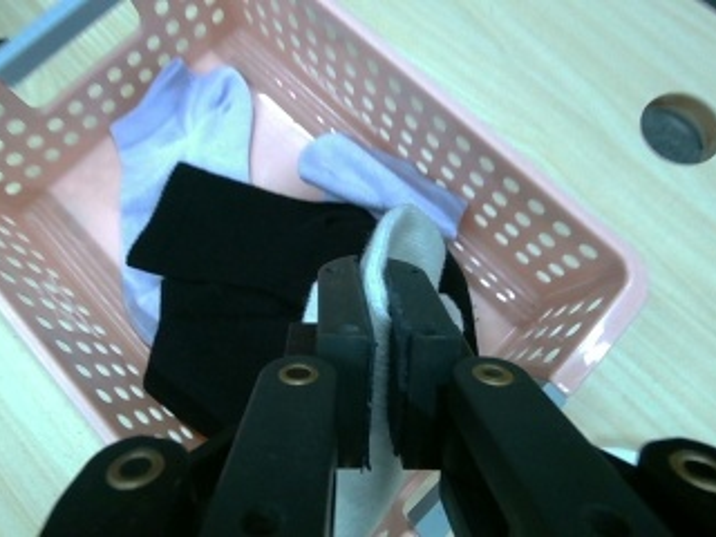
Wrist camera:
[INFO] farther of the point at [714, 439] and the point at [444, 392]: the point at [714, 439]
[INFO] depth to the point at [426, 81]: 23 cm
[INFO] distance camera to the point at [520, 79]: 32 cm
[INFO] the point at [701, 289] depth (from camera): 29 cm
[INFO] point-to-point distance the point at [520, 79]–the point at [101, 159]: 27 cm
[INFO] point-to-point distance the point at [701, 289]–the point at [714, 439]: 8 cm
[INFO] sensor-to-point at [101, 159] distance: 30 cm
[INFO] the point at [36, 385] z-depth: 27 cm
